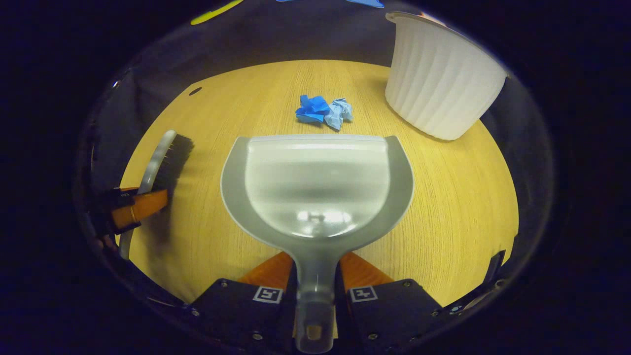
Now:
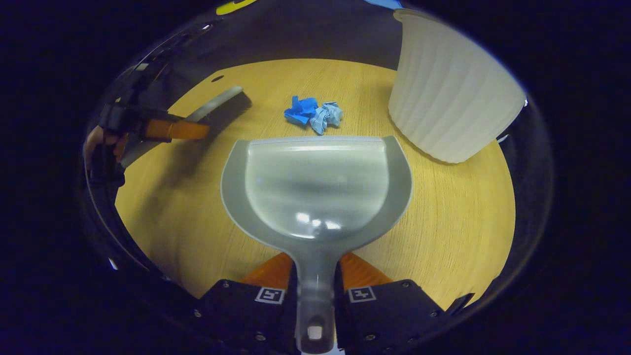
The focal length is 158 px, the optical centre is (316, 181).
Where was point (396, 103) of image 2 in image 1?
[396, 95]
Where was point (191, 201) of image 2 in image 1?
[213, 225]
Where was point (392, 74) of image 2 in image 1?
[372, 68]
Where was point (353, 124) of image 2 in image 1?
[362, 117]
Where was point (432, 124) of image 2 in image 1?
[433, 110]
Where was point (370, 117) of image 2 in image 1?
[374, 109]
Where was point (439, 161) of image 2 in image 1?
[440, 140]
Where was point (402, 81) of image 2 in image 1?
[400, 75]
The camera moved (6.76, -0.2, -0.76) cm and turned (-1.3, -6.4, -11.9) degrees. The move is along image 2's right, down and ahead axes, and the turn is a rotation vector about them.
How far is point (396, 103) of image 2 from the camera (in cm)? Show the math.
Match in image 1: (396, 95)
Lens distortion: too large to triangulate
Depth by eye ≈ 19.4 cm
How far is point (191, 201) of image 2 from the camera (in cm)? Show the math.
Match in image 1: (213, 225)
Lens distortion: too large to triangulate
Depth by eye ≈ 17.7 cm
